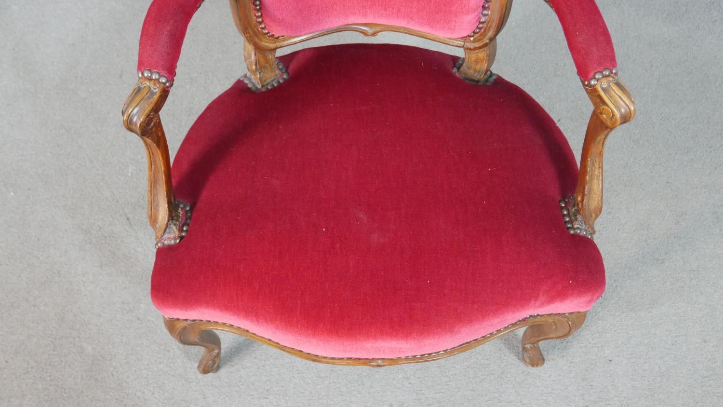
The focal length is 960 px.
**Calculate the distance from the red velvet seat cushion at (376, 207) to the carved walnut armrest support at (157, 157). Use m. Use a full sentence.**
The actual distance between the red velvet seat cushion at (376, 207) and the carved walnut armrest support at (157, 157) is close to 0.292 m.

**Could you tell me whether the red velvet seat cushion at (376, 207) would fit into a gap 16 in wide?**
no

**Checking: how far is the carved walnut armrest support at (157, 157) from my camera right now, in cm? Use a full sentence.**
The carved walnut armrest support at (157, 157) appears at a camera distance of 124.3 cm.

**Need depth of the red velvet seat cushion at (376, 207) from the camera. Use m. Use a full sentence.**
The red velvet seat cushion at (376, 207) lies at roughly 1.258 m from the camera.

